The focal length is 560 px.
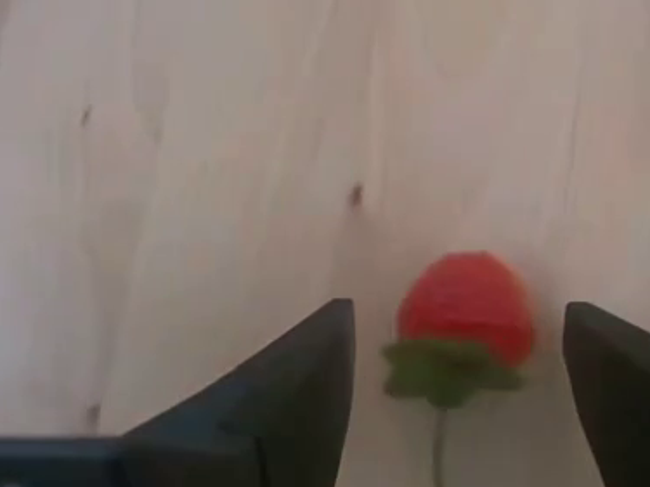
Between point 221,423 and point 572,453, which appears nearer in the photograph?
point 221,423

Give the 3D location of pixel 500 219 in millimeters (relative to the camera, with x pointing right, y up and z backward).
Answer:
(38, 5, -117)

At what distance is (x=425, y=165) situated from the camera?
0.123 meters

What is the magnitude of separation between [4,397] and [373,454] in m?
0.086

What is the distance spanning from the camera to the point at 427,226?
12.1 cm

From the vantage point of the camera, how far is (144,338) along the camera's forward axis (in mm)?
133

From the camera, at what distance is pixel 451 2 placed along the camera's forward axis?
12.8cm

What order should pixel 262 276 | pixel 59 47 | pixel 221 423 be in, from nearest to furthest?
pixel 221 423 → pixel 262 276 → pixel 59 47

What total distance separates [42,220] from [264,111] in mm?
59

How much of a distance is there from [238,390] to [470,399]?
5.8cm

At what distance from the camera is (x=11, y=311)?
14.2cm

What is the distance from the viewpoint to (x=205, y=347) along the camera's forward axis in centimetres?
12.9

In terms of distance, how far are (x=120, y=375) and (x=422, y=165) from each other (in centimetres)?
8.2

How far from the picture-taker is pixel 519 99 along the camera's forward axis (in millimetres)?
120

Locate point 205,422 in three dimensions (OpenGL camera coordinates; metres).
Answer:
(-0.013, -0.020, -0.065)

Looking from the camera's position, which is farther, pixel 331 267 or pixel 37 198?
pixel 37 198

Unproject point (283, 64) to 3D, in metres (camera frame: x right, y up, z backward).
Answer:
(-0.009, 0.042, -0.136)

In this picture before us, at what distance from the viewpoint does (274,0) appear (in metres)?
0.139

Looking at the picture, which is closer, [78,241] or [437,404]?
[437,404]

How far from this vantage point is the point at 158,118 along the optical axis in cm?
14.1

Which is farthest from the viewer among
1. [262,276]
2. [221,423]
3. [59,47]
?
[59,47]

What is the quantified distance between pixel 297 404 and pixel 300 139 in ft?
0.234

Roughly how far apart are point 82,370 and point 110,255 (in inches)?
1.04
